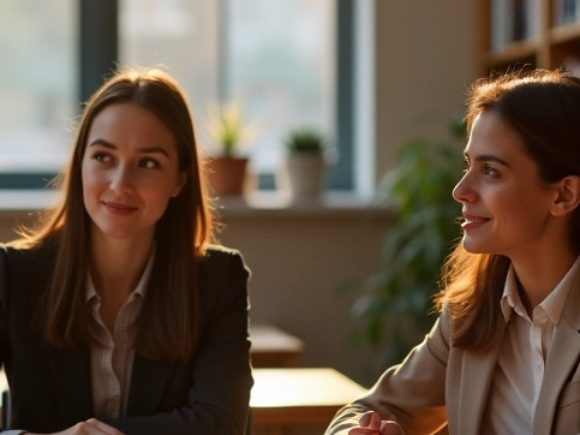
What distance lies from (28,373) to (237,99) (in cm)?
326

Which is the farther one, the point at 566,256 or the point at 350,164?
the point at 350,164

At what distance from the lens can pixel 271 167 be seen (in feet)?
18.3

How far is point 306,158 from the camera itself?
16.9 feet

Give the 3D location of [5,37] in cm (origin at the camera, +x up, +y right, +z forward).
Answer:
(69, -108, 536)

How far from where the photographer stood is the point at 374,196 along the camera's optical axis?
5293 millimetres

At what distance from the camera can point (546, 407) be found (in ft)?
6.83

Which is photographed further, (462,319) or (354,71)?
(354,71)

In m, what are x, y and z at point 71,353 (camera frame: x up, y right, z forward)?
(-0.23, -0.37, 2.36)

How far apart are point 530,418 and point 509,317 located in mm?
163

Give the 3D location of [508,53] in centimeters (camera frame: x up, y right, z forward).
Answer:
(57, 76, 510)

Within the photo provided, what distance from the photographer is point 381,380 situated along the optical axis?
7.89 feet

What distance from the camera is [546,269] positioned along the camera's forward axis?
2197 millimetres

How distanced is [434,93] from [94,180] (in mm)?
3077

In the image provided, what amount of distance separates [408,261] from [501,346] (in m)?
2.62

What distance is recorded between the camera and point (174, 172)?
2483 millimetres

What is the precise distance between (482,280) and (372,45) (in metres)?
3.10

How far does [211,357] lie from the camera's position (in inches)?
93.7

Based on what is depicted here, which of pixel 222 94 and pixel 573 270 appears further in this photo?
pixel 222 94

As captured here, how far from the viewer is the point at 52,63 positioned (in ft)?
17.7

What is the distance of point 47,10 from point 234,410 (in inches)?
133
